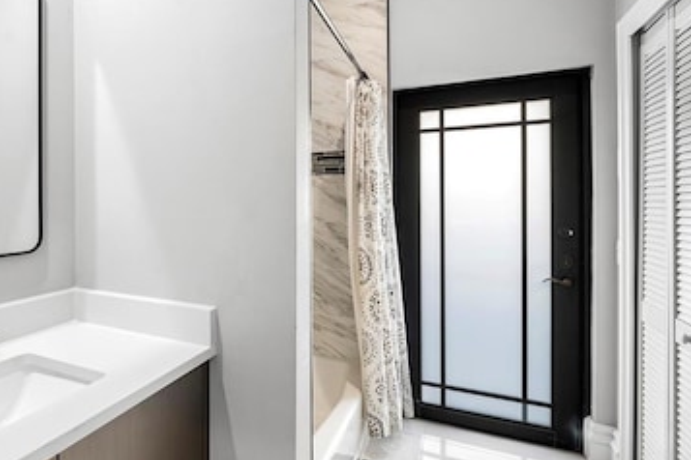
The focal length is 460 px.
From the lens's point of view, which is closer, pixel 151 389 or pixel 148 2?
pixel 151 389

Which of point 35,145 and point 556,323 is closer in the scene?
point 35,145

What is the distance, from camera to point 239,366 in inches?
53.2

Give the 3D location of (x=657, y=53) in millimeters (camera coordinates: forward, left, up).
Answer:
(2022, -1120, 682)

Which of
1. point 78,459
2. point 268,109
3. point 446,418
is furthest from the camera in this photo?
point 446,418

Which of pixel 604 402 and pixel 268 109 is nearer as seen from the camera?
pixel 268 109

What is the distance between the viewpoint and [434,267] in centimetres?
279

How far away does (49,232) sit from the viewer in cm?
140

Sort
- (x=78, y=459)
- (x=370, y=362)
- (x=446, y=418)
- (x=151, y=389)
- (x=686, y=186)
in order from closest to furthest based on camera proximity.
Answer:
(x=78, y=459) → (x=151, y=389) → (x=686, y=186) → (x=370, y=362) → (x=446, y=418)

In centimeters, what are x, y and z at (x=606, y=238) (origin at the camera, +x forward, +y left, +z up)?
(247, -113, -2)

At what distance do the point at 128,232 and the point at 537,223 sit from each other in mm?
2023

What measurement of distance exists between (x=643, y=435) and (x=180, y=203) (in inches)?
82.2

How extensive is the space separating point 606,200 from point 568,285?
437 mm

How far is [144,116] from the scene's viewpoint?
54.1 inches

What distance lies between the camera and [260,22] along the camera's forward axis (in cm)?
125

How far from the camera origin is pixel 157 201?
138 cm

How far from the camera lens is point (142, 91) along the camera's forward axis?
1.37 metres

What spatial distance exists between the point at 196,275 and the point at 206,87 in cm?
57

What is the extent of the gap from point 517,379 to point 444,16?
1938 mm

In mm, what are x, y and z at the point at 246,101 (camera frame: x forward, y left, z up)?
(1281, 291, 374)

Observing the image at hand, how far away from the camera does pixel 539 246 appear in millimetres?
2626

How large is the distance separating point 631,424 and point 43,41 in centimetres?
276

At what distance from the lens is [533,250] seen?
2.64m
